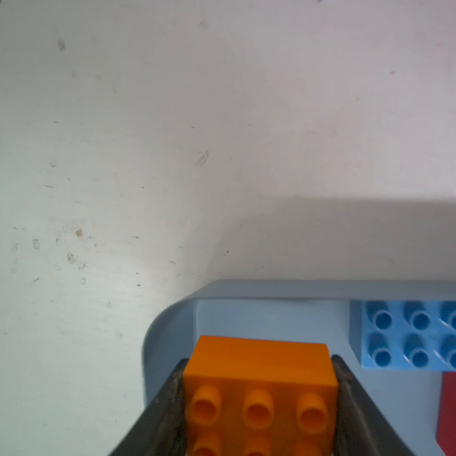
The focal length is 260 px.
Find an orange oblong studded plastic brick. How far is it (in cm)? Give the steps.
Position in the image: (258, 394)
Edges: (185, 395), (336, 395)
Apparent size = 336 - 185 = 151 px
True size ~ 4.6 cm
Depth = focal length * true size / apparent size = 260 * 4.6 / 151 = 7.9 cm
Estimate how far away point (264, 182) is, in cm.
13.3
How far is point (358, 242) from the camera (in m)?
0.13
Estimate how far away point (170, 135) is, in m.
0.13
